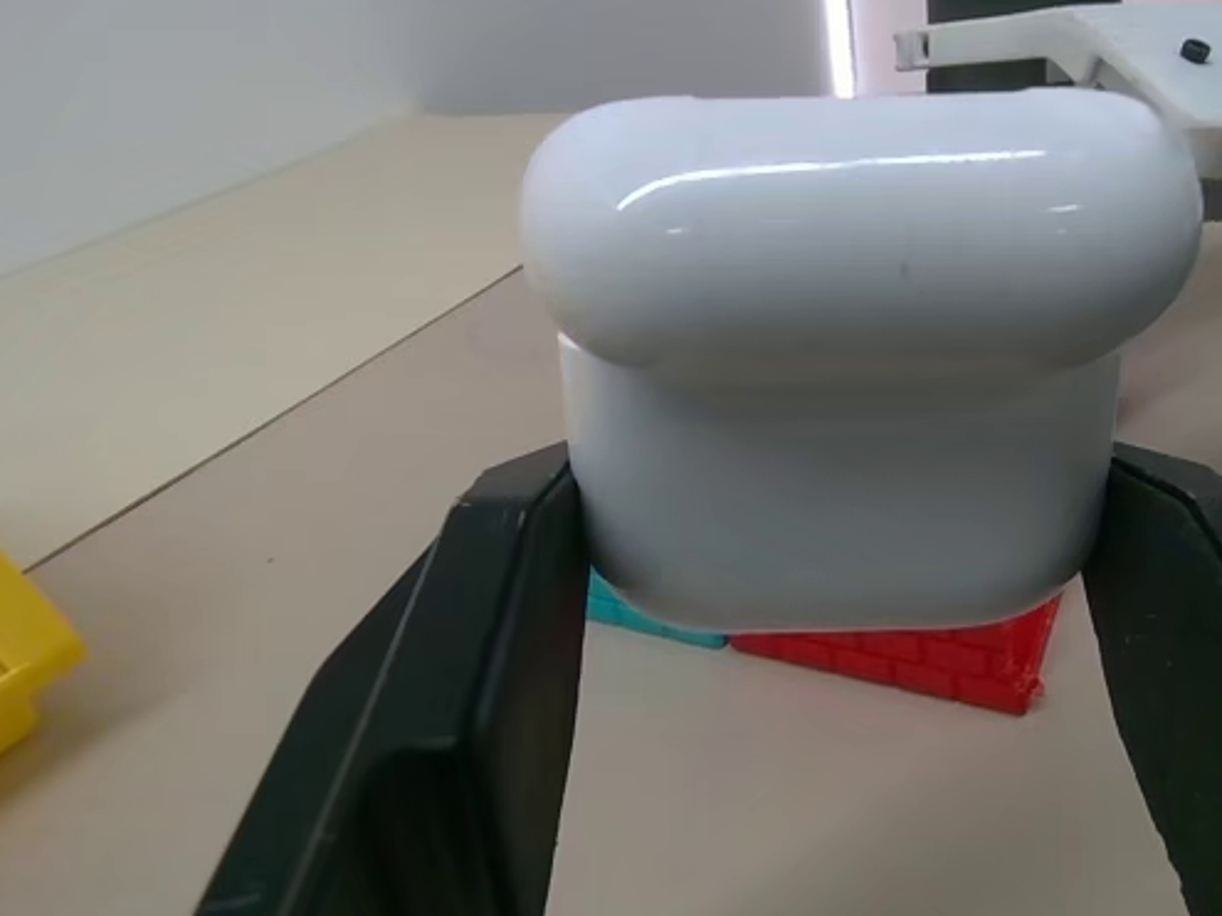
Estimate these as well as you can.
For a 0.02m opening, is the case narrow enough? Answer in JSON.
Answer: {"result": false}
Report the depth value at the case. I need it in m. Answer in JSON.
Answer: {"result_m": 0.073}
